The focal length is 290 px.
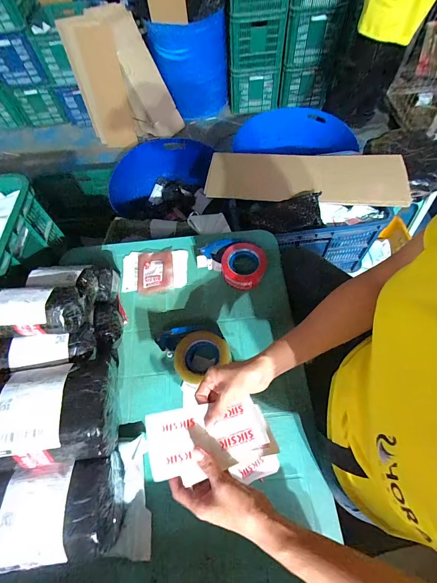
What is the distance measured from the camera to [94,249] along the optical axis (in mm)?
779

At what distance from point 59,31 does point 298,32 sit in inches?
57.09

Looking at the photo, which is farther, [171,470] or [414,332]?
[171,470]

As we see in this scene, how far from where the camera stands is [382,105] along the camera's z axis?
1835 mm

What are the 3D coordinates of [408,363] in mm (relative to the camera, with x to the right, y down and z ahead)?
(155, 59, 236)

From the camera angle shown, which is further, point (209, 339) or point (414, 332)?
point (209, 339)

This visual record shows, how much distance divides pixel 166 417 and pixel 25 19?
2.097m

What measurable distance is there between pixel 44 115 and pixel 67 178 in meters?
0.822

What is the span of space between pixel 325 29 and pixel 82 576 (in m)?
2.781

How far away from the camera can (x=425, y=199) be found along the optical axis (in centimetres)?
117.1

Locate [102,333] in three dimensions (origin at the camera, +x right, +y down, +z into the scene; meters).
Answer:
(-0.247, 0.089, 0.617)

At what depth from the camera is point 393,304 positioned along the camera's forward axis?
0.863 ft

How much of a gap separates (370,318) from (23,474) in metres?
0.594

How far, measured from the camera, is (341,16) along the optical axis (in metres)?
1.900

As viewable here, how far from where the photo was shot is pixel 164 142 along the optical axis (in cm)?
136.9

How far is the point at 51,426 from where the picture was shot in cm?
44.2

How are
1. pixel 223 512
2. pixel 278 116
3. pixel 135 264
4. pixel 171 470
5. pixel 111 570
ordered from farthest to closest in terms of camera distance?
pixel 278 116 → pixel 135 264 → pixel 111 570 → pixel 171 470 → pixel 223 512

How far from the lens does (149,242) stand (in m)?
0.794

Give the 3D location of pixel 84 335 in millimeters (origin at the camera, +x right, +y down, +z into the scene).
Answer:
(-256, 83, 553)

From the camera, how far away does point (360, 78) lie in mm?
1961

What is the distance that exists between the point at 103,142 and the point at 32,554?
2089 mm

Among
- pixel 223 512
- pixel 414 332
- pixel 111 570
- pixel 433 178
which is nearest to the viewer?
pixel 414 332

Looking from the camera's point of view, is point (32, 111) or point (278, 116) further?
point (32, 111)
